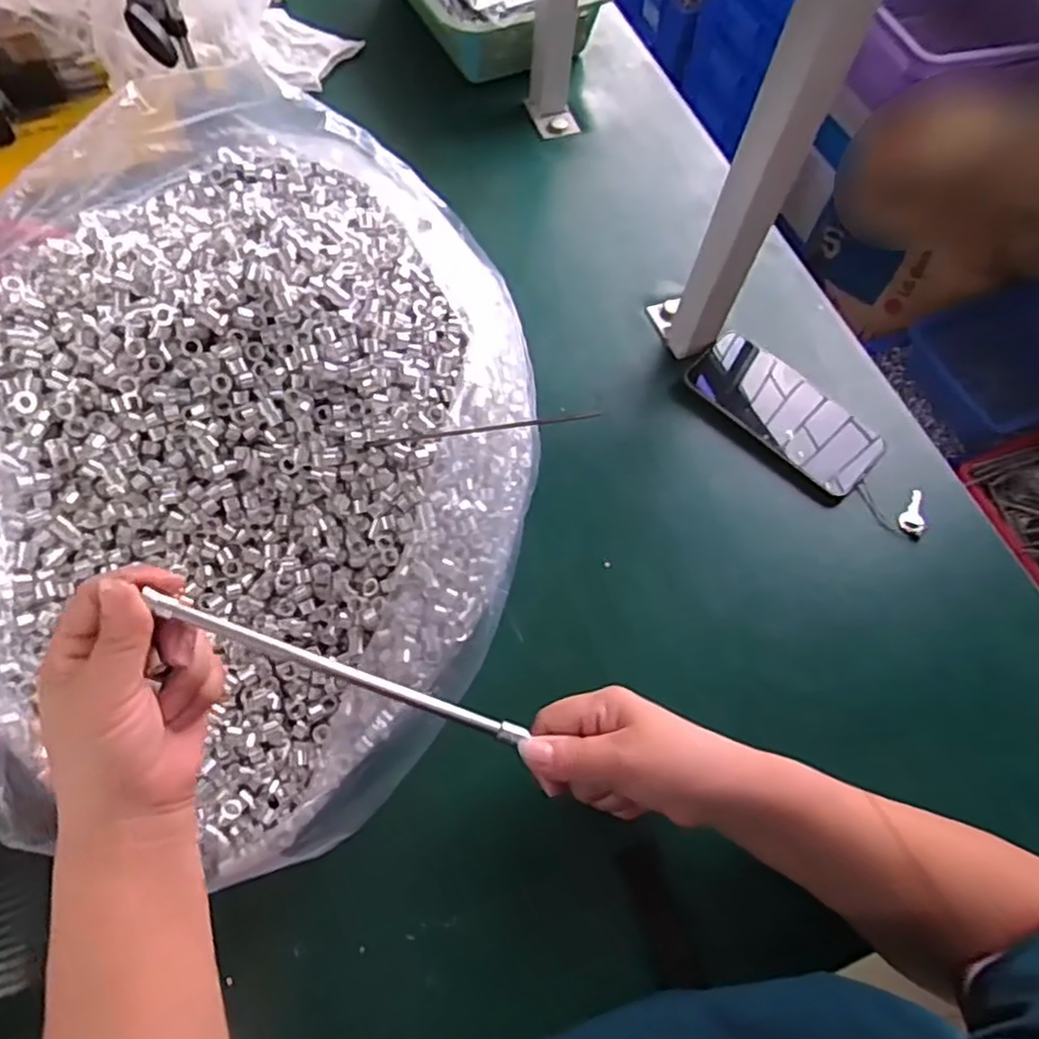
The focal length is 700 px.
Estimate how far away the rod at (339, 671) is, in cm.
37.0
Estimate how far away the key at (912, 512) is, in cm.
54.6
